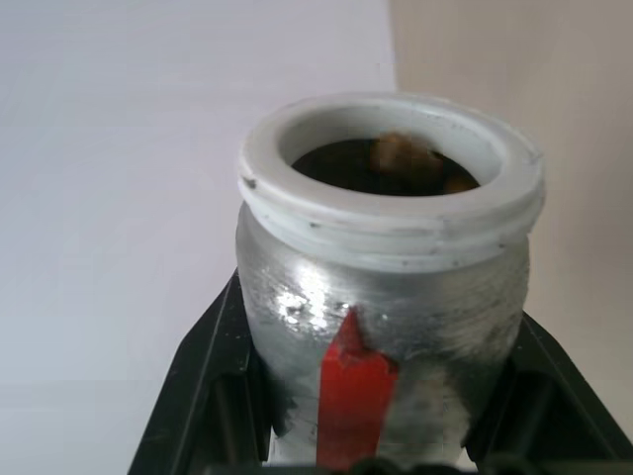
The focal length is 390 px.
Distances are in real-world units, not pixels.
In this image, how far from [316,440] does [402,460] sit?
0.047 feet

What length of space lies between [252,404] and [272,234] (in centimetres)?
2.8

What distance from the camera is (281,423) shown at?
0.218ft

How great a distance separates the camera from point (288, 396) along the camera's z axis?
62mm

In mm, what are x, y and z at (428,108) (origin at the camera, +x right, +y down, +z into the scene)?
(18, -21, 62)

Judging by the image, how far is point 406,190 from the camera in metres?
0.066

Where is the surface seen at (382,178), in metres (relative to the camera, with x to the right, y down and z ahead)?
(0.011, -0.010, 0.067)

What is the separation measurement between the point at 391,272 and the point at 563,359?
37 millimetres

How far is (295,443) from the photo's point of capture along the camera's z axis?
0.067 meters

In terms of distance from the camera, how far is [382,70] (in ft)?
1.991

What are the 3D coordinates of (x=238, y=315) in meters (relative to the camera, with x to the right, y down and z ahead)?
(-0.014, 0.014, 0.069)

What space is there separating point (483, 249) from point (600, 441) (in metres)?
0.034

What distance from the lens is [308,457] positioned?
68mm

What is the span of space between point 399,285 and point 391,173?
22 mm

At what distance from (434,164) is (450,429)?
4.3 cm

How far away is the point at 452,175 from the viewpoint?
6.4 centimetres

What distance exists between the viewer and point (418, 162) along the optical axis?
64 millimetres

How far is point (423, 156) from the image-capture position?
0.064 meters
